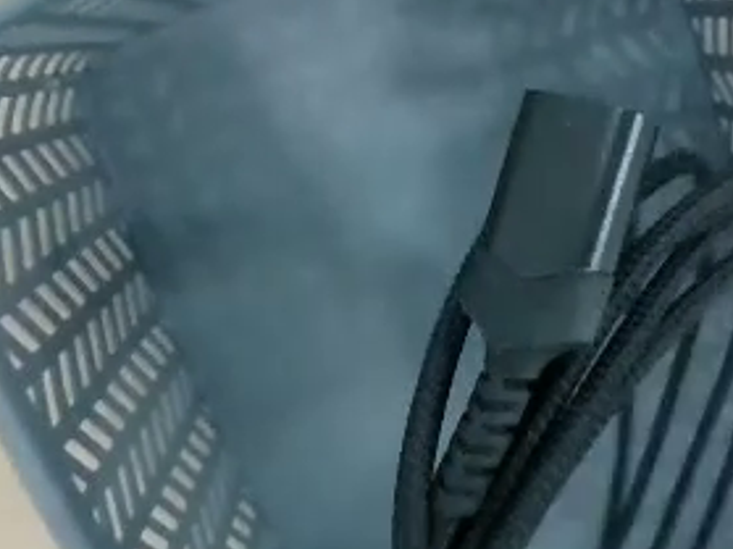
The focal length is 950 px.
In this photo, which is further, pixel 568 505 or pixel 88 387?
pixel 568 505

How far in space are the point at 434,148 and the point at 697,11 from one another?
98 millimetres

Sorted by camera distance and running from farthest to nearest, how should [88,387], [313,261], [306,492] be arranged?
[306,492] → [313,261] → [88,387]

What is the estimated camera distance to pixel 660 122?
0.312 metres

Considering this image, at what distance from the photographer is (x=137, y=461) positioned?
0.269m

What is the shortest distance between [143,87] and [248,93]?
0.036 metres

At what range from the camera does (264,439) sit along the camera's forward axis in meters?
0.345

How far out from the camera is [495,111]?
31.4 centimetres

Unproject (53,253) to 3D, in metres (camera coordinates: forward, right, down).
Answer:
(0.262, -0.089, -0.008)

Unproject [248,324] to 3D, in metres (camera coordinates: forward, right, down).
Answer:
(0.334, -0.042, 0.017)

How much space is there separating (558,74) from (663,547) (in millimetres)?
186

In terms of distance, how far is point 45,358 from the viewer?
0.783 feet

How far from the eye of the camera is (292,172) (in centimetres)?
32.0

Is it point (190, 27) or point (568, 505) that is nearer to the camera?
point (190, 27)

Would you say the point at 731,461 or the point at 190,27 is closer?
the point at 190,27

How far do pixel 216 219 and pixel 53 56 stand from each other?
0.084m

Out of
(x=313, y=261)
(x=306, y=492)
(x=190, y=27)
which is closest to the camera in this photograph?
(x=190, y=27)

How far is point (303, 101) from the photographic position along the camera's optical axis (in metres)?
0.314

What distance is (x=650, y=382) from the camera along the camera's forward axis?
1.097 feet

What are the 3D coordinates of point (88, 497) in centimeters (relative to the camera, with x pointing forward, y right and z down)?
(23.2, -7.2, 5.4)

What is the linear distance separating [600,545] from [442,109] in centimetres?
17.8

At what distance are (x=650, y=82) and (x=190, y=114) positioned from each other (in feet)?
0.502

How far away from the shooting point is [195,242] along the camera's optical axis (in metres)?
0.326
